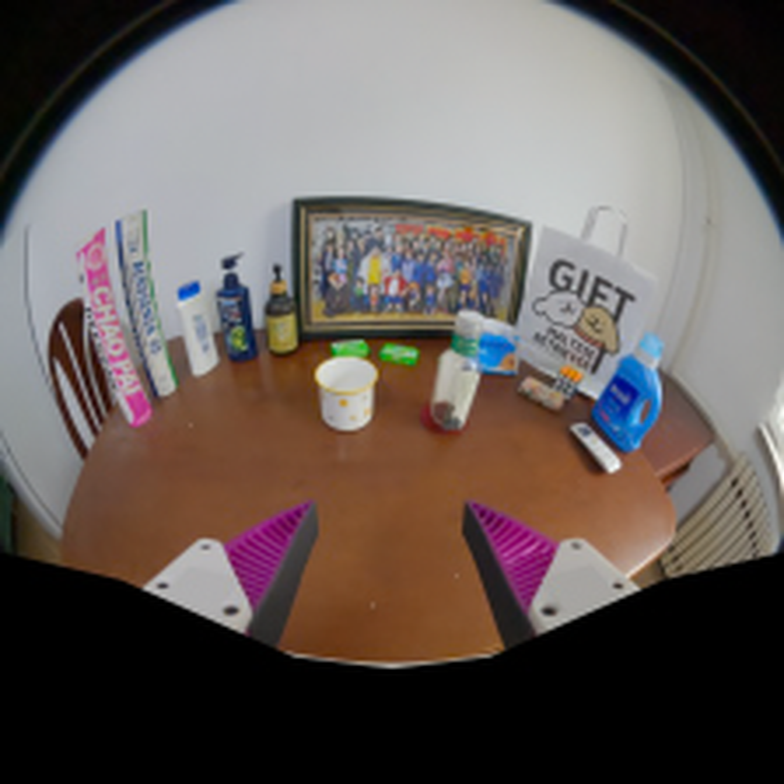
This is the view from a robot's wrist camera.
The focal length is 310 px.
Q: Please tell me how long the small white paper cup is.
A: ~11.8 centimetres.
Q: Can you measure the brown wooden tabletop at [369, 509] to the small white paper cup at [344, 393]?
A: ~16.6 centimetres.
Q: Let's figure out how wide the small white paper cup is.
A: ~7.9 centimetres.
